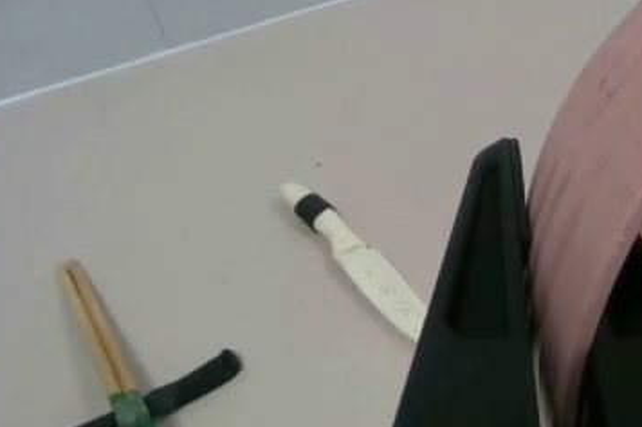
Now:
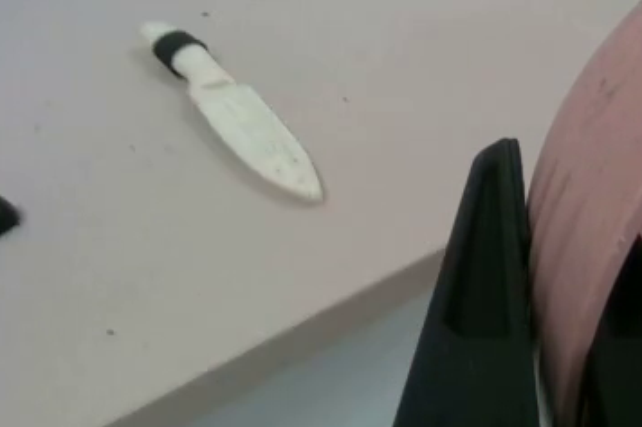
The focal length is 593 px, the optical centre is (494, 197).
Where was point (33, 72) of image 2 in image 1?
[188, 210]
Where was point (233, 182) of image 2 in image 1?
[385, 339]
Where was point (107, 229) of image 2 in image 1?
[305, 379]
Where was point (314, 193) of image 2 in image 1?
hidden
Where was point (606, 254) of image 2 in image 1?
on the gripper
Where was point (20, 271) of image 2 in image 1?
[256, 414]
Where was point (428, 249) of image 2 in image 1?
hidden
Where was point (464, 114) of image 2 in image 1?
hidden
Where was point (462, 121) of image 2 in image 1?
hidden
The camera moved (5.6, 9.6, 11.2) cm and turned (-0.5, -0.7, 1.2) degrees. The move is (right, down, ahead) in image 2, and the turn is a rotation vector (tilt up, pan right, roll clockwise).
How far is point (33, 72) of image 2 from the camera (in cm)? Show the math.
In image 1: (188, 210)
Lens distortion: small
Without the rotation = (188, 210) rotated by (0.5, 0.7, -1.2) degrees = (197, 211)
Shift in x = 197 − 33 = 164 px
Pixels from centre = 197 − 494 = -297 px
Depth = (focal length × move right − pixels from centre × move ahead) / shift = (593 × 5.6 − (-297) × 11.2) / 164 = (3320.8 − (-3326.4)) / 164 = 6647.2 / 164 = 40.5 cm
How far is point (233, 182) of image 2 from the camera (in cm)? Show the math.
In image 1: (385, 339)
Lens distortion: small
Without the rotation = (385, 339) rotated by (0.5, 0.7, -1.2) degrees = (396, 335)
Shift in x = 396 − 233 = 163 px
Pixels from centre = 396 − 494 = -98 px
Depth = (focal length × move right − pixels from centre × move ahead) / shift = (593 × 5.6 − (-98) × 11.2) / 163 = (3320.8 − (-1097.6)) / 163 = 4418.4 / 163 = 27.1 cm
